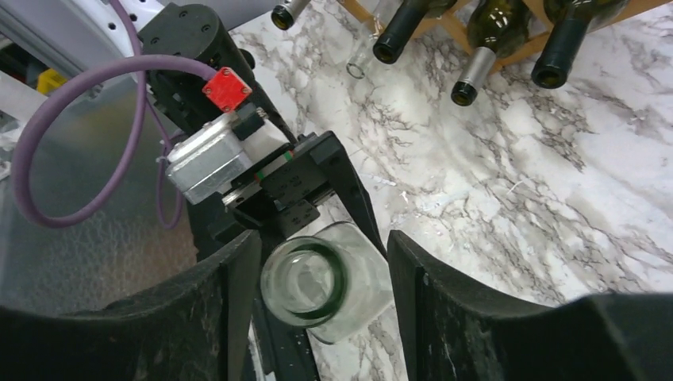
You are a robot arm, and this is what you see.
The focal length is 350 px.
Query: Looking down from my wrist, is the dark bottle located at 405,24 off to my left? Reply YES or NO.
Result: NO
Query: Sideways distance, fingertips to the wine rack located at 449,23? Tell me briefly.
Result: Around 5.8 inches to the right.
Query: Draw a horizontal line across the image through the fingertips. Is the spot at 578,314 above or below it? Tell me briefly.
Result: In the image, the spot at 578,314 is below the fingertips.
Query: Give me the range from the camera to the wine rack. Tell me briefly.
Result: Its depth is about 17.3 inches.
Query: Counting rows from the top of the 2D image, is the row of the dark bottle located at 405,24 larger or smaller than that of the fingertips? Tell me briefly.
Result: The row number is smaller for the dark bottle located at 405,24.
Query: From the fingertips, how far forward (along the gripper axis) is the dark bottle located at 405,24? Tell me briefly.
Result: 11.1 inches forward.
